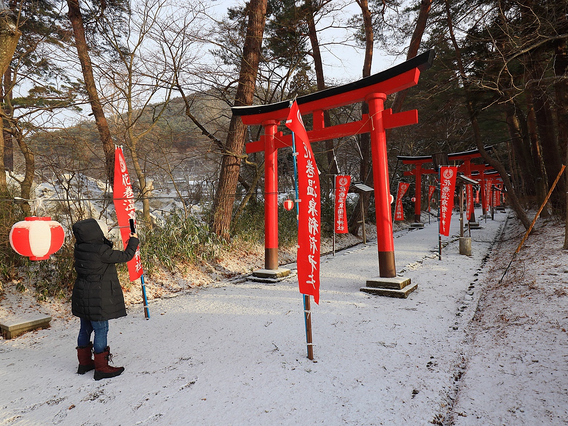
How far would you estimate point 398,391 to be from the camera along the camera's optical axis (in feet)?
8.72

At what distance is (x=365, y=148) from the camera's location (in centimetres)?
1307

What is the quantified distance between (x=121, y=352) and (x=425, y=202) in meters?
26.6

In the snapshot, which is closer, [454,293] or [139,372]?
[139,372]

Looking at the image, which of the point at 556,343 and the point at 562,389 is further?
the point at 556,343

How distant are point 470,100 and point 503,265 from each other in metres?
5.22

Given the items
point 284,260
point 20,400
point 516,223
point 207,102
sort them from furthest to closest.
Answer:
point 516,223 > point 207,102 > point 284,260 > point 20,400

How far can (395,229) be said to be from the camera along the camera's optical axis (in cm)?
1659

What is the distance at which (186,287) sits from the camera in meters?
6.41

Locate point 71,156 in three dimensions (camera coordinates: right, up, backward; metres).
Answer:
(-5.00, 1.34, -7.51)

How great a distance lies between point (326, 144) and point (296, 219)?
11.4ft

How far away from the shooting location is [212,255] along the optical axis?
25.0ft

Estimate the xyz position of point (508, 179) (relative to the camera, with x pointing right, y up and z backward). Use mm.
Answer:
(7082, 1065, -9417)

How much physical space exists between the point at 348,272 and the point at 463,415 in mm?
4802

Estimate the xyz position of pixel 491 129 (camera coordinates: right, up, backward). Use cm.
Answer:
(1111, 449, -1603)

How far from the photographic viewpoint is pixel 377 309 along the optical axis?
4686 mm

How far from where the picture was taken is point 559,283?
175 inches

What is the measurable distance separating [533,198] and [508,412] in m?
19.1

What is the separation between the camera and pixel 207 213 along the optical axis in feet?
29.7

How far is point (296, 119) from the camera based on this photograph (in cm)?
326

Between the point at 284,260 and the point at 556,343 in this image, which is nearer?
the point at 556,343

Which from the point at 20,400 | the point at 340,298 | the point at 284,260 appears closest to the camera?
the point at 20,400

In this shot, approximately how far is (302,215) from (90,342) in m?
2.56
